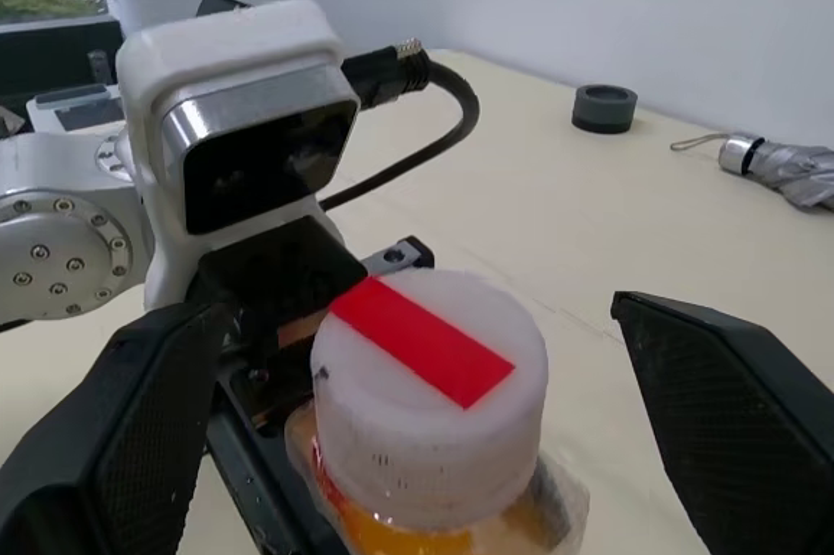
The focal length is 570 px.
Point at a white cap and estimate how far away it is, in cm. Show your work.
Position in the image: (427, 464)
Edges: (316, 400), (543, 400)
Span in the image = 543 - 316 = 227 px
Real span ~ 3.8 cm
Distance from the camera = focal length * real span / span in the image = 570 * 3.8 / 227 = 9.5 cm
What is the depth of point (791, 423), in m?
0.06
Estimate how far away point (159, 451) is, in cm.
6.9
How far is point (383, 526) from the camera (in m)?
0.10
